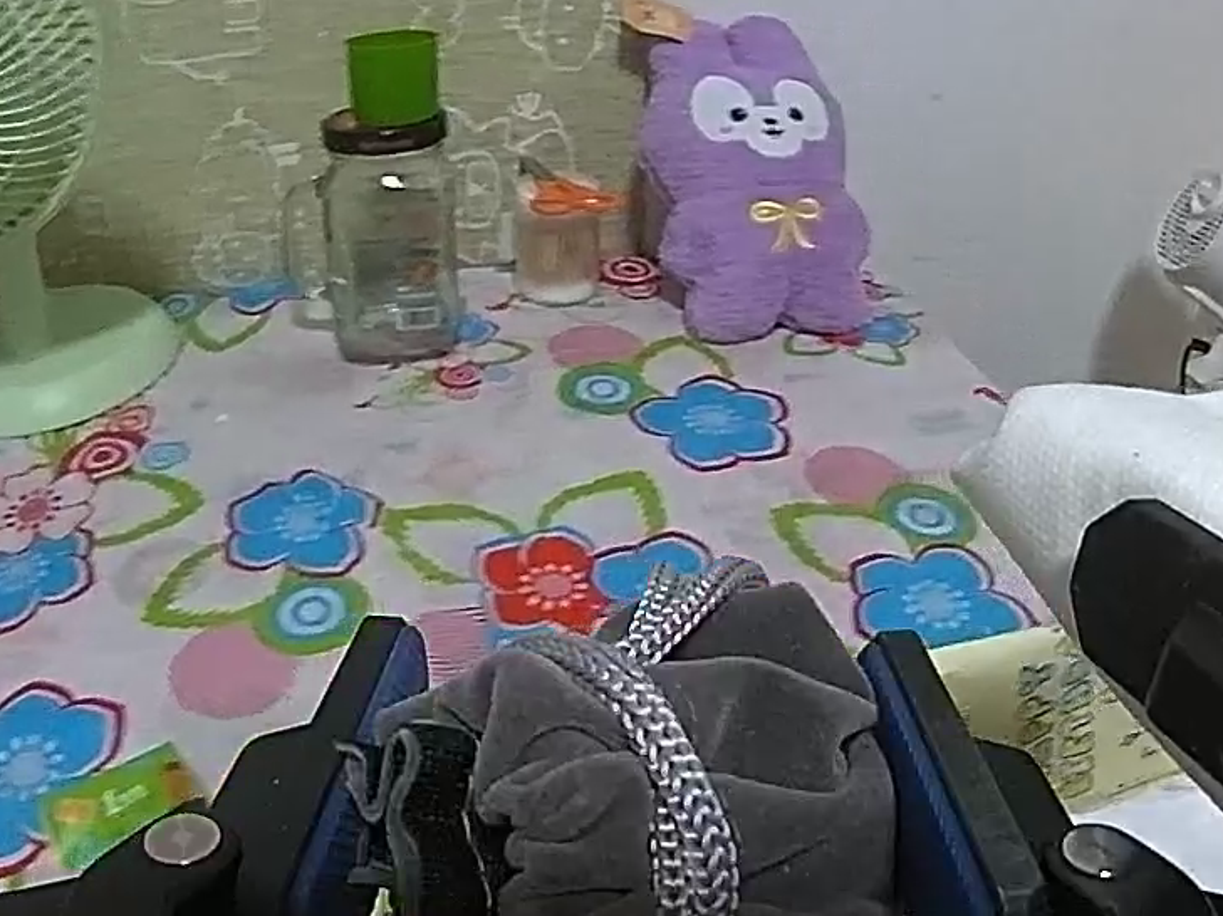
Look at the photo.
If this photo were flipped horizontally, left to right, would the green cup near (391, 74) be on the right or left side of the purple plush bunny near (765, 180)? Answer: right
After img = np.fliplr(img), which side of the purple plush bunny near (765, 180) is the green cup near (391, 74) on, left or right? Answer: right
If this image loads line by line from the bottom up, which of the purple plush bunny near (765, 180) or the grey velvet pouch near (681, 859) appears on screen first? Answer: the grey velvet pouch
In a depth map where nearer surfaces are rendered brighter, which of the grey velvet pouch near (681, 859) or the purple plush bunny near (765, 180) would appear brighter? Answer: the grey velvet pouch
